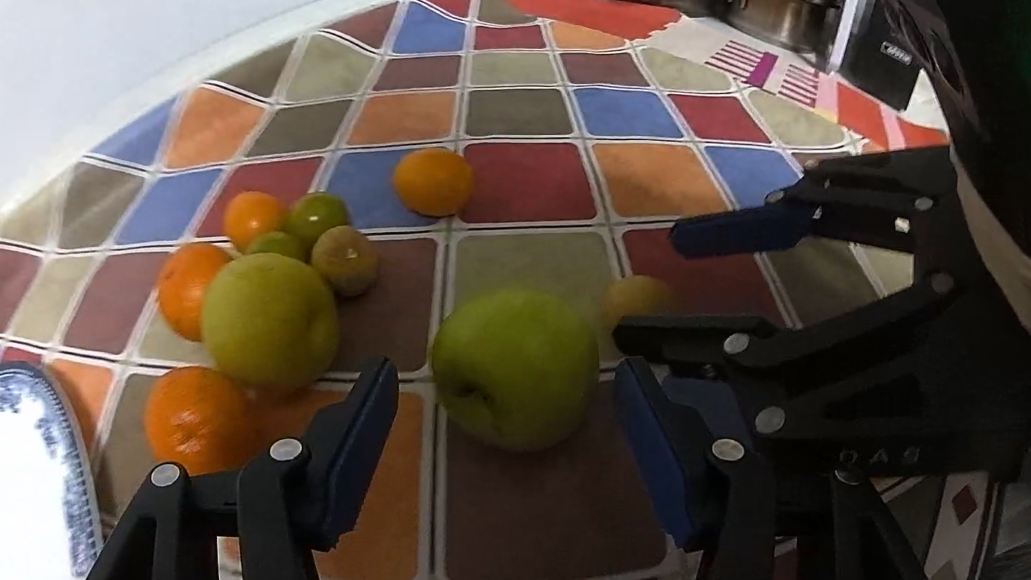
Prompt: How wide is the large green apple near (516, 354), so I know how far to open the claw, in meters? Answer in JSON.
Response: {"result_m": 0.046}

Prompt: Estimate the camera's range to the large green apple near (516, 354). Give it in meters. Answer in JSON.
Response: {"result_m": 0.109}

